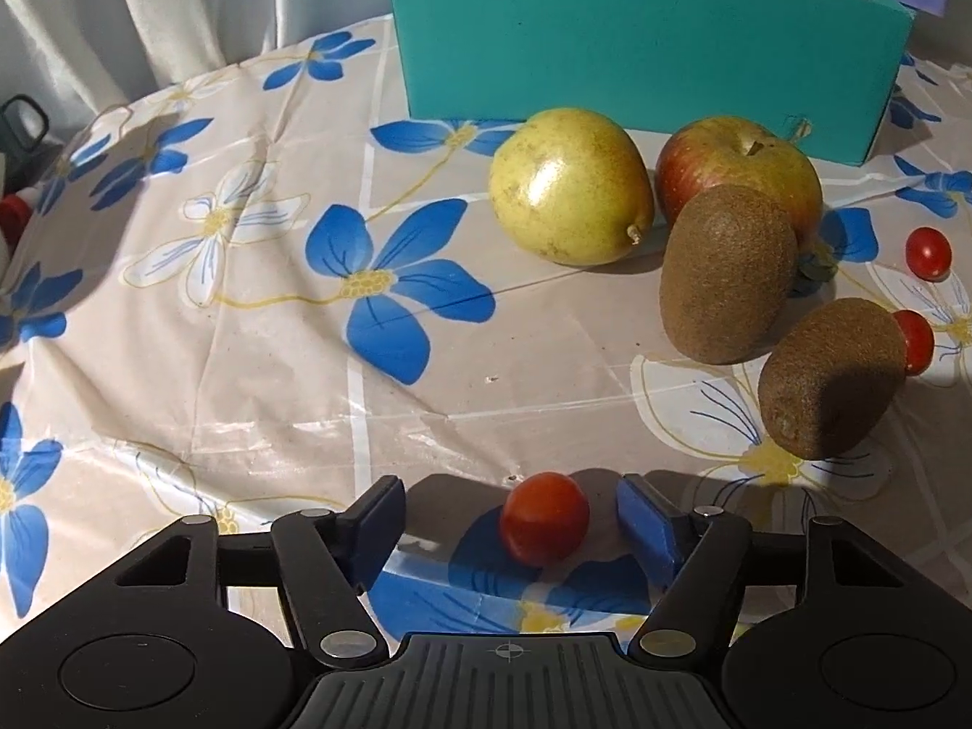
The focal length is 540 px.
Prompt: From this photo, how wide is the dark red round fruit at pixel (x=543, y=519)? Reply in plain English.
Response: A gripper closing on the dark red round fruit at pixel (x=543, y=519) needs an opening of about 1.0 inches.

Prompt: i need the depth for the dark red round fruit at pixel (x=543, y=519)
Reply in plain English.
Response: The dark red round fruit at pixel (x=543, y=519) sits 5.6 inches from the camera.

